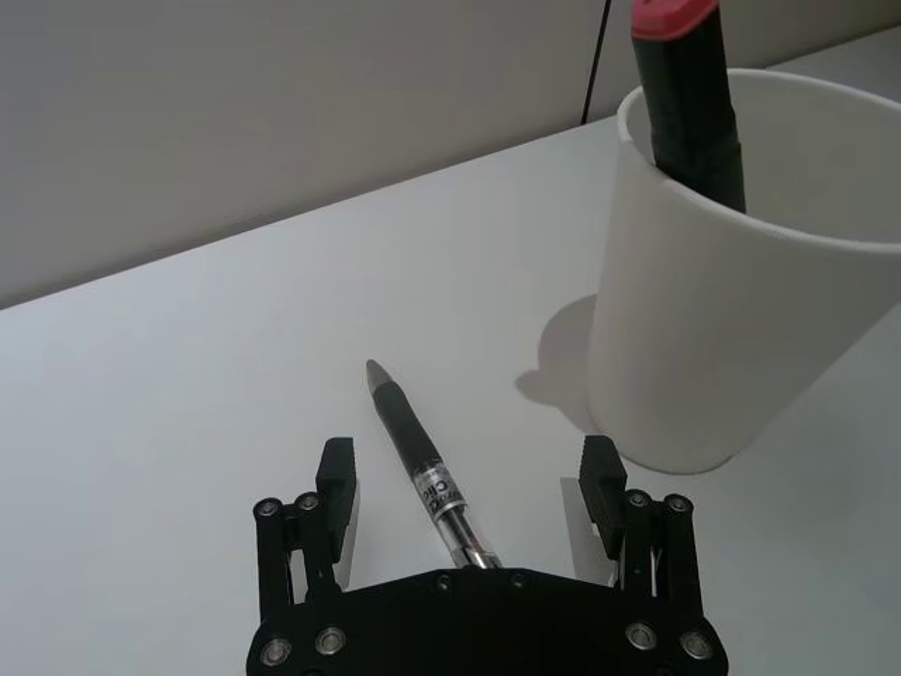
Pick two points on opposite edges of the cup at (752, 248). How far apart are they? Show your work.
Real span: about 12.5 cm
Edges: (725, 461), (776, 73)
Span in the image = sqrt((776 - 725)^2 + (461 - 73)^2) = 391 px
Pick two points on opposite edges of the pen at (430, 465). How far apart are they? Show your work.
Real span: about 1.2 cm
Edges: (410, 477), (442, 459)
Span in the image = sqrt((442 - 410)^2 + (477 - 459)^2) = 37 px
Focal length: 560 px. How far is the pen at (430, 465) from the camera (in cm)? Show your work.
Distance from the camera = focal length * real span / span in the image = 560 * 1.2 / 37 = 18.2 cm
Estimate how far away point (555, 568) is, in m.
0.18
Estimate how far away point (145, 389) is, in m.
0.22
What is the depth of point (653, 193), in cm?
12.6
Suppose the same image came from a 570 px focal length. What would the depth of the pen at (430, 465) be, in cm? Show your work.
Distance from the camera = focal length * real span / span in the image = 570 * 1.2 / 37 = 18.5 cm
